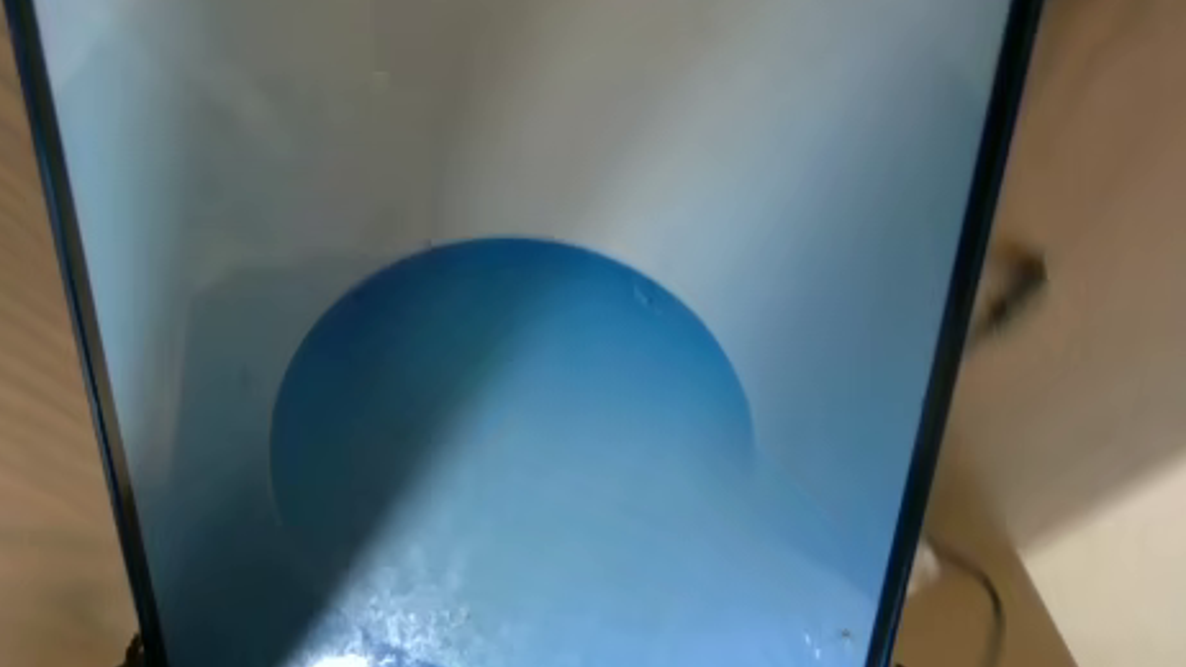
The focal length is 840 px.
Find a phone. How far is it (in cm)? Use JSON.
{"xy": [522, 219], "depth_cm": 6.6}
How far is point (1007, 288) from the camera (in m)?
0.23
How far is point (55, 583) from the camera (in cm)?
27.0
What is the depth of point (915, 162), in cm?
6.3
